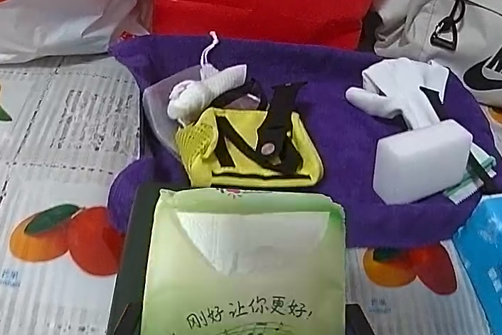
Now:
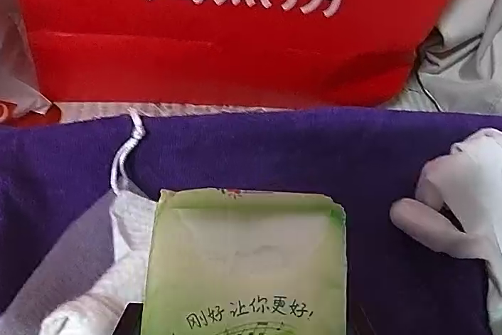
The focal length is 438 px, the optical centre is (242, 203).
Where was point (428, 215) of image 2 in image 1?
[366, 92]
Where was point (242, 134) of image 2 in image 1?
[266, 50]
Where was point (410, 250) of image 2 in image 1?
[358, 116]
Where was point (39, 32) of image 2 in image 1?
out of view
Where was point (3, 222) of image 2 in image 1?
[147, 63]
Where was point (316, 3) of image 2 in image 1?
out of view
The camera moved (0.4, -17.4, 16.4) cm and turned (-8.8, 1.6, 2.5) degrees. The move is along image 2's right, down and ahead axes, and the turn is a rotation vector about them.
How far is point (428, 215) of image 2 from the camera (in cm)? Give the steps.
Match in image 1: (366, 92)
Lens distortion: too large to triangulate
Estimated depth ≈ 21.1 cm
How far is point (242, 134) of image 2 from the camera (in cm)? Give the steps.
Match in image 1: (266, 50)
Lens distortion: too large to triangulate
Estimated depth ≈ 21.3 cm
